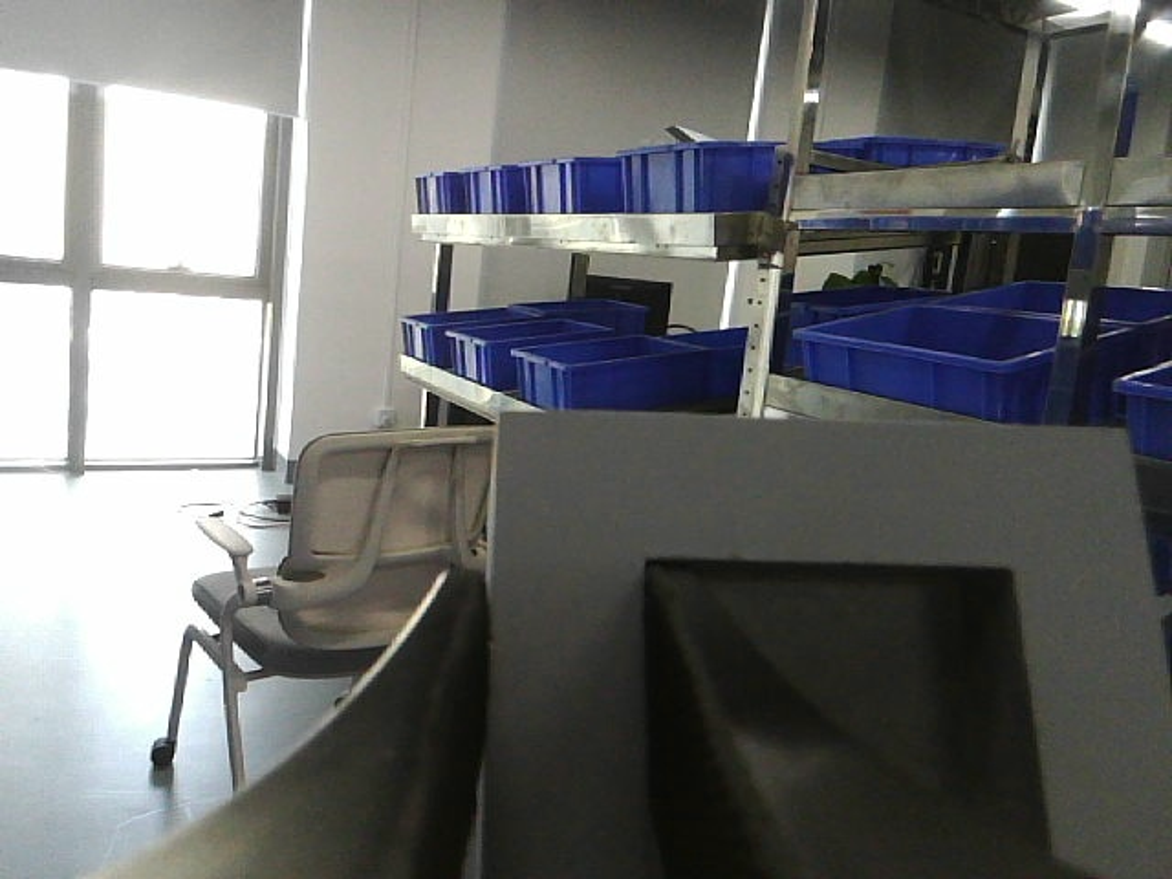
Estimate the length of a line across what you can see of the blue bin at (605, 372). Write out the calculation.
Real size ≈ 52.0 cm
Opposite edges: (520, 372), (705, 372)
Size in the image = 705 - 520 = 185 px
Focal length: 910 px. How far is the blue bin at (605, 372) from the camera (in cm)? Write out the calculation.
Distance = focal length · real size / size in the image = 910 · 52.0 / 185 = 255.8 cm
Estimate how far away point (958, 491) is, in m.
0.11
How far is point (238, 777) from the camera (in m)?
1.70
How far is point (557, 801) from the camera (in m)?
0.10
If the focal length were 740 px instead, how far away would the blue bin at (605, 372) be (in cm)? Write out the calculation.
Distance = focal length · real size / size in the image = 740 · 52.0 / 185 = 208.0 cm
